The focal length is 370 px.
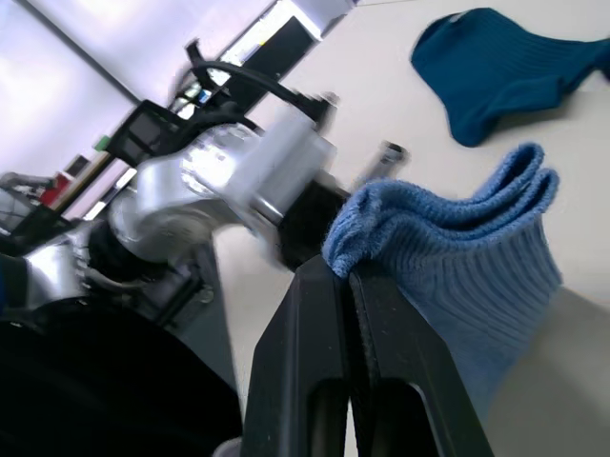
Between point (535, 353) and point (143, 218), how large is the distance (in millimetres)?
232

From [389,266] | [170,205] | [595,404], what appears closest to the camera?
[389,266]

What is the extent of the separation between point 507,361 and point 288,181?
11.5 centimetres

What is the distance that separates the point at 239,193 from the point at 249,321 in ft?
0.50

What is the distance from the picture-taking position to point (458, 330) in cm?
12.0

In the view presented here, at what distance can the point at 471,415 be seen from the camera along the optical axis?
5.5cm

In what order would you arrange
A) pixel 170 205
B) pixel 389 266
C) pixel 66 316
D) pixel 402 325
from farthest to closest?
pixel 66 316 → pixel 170 205 → pixel 389 266 → pixel 402 325

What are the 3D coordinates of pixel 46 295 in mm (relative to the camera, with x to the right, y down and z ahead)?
(-205, 53, 293)

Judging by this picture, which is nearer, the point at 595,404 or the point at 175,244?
the point at 595,404

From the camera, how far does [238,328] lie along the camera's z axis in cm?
28.7

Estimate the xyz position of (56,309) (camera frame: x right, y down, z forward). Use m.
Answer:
(-0.196, 0.065, 0.292)

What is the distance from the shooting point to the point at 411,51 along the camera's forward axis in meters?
0.39

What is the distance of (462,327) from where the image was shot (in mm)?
120

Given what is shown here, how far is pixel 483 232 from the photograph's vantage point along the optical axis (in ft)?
0.31

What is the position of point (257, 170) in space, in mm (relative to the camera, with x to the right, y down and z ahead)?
(-20, -24, 159)

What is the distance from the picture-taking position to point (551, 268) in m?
0.13

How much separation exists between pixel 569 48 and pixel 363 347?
0.28 meters

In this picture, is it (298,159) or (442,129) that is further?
(442,129)

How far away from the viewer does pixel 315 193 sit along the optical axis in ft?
0.55

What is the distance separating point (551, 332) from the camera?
0.504 feet

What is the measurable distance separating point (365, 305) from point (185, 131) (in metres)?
0.20

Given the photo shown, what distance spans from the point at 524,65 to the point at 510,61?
0.61 inches

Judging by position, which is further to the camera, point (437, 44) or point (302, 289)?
point (437, 44)
